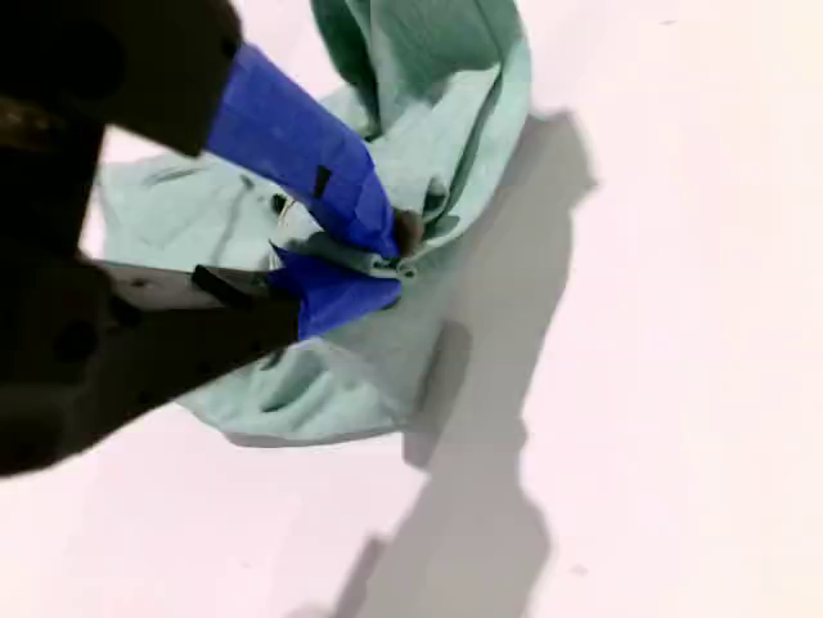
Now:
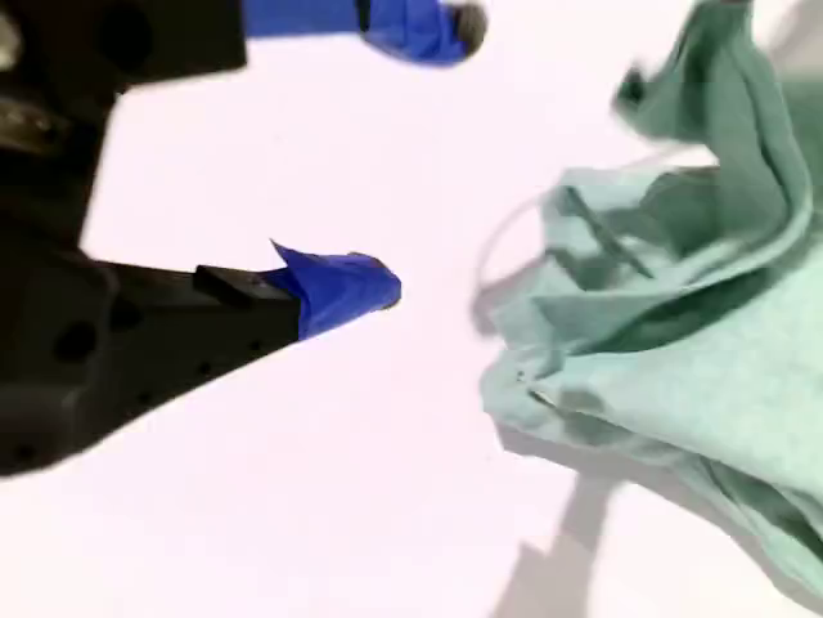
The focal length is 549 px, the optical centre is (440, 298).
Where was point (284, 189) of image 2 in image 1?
out of view
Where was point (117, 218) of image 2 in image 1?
out of view
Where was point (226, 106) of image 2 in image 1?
out of view
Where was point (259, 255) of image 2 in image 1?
out of view
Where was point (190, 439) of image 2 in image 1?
out of view
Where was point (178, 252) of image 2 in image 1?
out of view
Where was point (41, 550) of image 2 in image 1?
out of view
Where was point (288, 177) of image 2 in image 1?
out of view
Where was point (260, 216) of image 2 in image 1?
out of view
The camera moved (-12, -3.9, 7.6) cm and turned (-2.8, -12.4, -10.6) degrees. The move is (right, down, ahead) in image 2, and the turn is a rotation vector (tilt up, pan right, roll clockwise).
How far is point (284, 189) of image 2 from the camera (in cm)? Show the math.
In image 1: out of view, so can't triangulate
Depth by eye ≈ 32.4 cm
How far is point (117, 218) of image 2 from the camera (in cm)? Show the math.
In image 1: out of view, so can't triangulate
Depth by eye ≈ 43.9 cm
